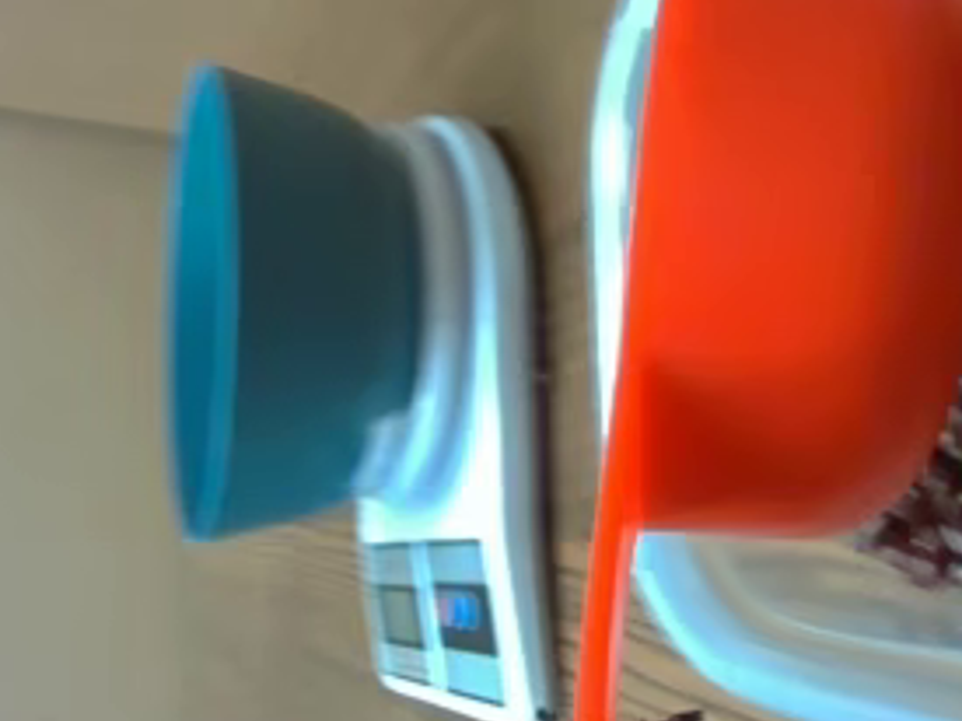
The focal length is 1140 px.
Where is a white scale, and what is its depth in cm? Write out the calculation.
Location: (456, 505)
Edges: (431, 117), (461, 711)
Span in pixels = sqrt((461 - 431)^2 + (711 - 117)^2) = 595 px
True span: about 21.2 cm
Distance from the camera = focal length * true span / span in pixels = 1140 * 21.2 / 595 = 40.6 cm
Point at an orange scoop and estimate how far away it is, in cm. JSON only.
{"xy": [820, 89], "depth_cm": 9.6}
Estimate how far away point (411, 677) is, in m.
0.450
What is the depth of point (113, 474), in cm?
110.4
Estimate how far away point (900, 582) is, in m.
0.174
